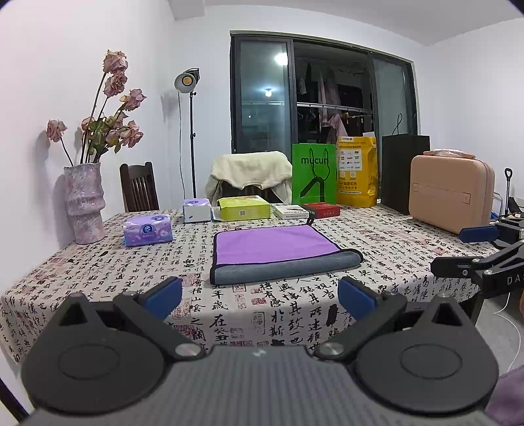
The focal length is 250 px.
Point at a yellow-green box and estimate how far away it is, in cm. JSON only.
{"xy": [252, 206], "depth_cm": 83.9}
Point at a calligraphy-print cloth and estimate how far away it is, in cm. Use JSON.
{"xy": [297, 309], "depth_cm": 35.1}
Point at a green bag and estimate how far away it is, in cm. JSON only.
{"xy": [313, 181], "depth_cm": 98.6}
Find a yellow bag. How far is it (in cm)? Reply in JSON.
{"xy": [357, 167], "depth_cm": 97.3}
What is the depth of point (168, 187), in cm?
190.8
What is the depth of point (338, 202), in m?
1.078
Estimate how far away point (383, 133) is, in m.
2.553
